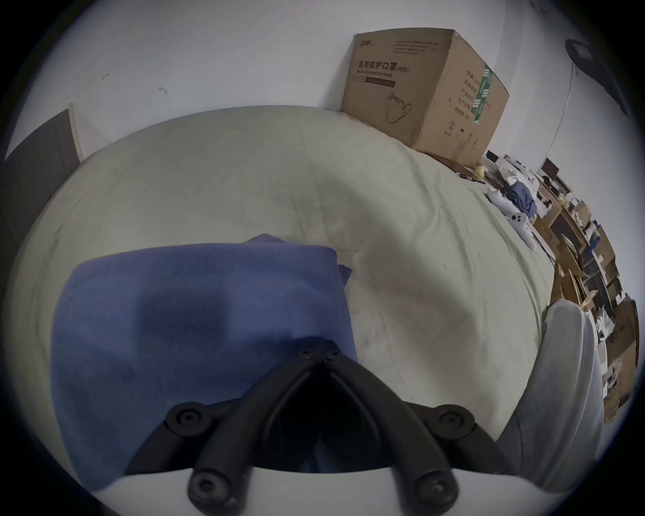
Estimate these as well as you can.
**Question:** How far away does the blue shirt at pixel column 196, row 307 sit from the point where this was shot?
Options: 4 in | 12 in | 7 in | 2 in
**Answer:** 4 in

**Question:** For this image, is point column 251, row 293 less than 8.3 in away from the camera?
Options: Yes | No
**Answer:** Yes

**Question:** Depth estimate for point column 250, row 197, please.
Options: 4 in | 8 in
**Answer:** 8 in

**Question:** distance camera point column 273, row 300
Options: 5 in | 7 in | 3 in
**Answer:** 5 in

**Question:** farther from camera: point column 402, row 129 than point column 338, row 154?
Options: Yes | No
**Answer:** Yes

**Question:** Quick one: depth of point column 280, row 330?
Options: 7 in | 4 in | 2 in | 3 in
**Answer:** 4 in

**Question:** From where this photo was taken, how far away is point column 202, row 326?
Options: 4 in | 1 in | 2 in | 3 in
**Answer:** 4 in

